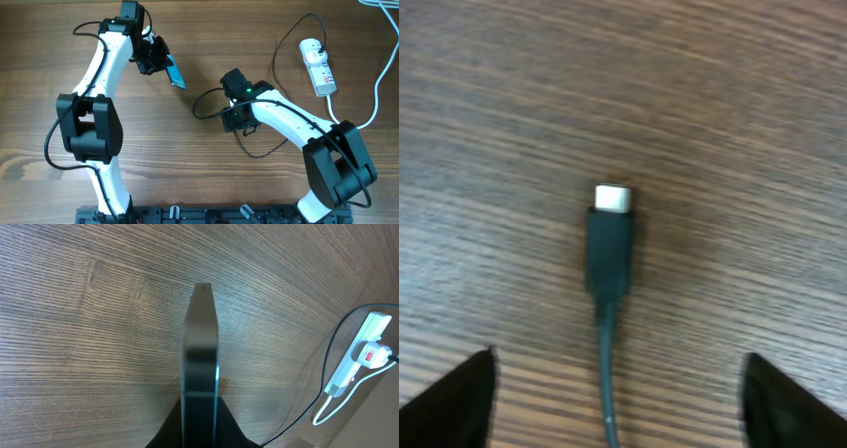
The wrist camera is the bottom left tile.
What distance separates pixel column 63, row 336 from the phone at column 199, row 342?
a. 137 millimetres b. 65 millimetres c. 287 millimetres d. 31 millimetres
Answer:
a
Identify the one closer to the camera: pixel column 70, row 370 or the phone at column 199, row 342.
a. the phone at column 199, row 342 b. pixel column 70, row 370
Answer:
a
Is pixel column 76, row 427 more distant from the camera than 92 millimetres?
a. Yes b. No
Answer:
a
